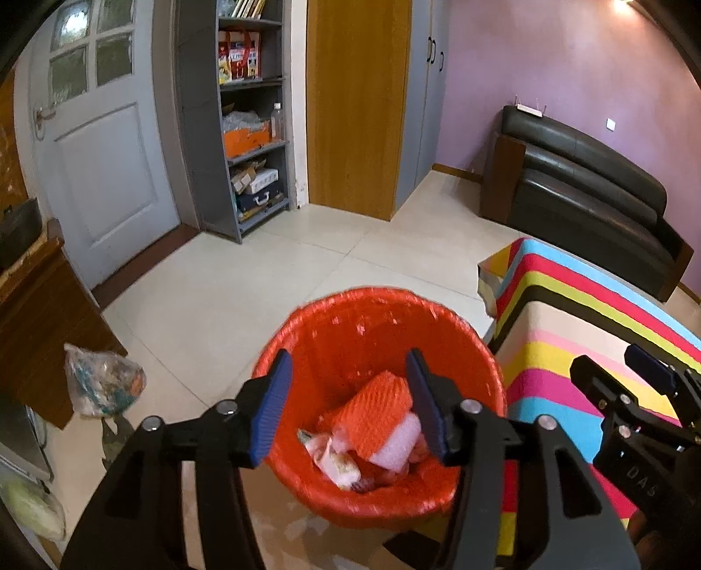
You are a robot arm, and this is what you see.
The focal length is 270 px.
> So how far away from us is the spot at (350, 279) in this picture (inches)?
40.5 in.
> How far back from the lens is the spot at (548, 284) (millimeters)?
373 mm.
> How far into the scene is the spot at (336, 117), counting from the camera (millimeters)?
1139 mm.
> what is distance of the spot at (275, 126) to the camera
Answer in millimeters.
1103 mm.
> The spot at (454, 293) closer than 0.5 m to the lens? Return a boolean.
False
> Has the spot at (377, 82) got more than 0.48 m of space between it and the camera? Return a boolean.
True
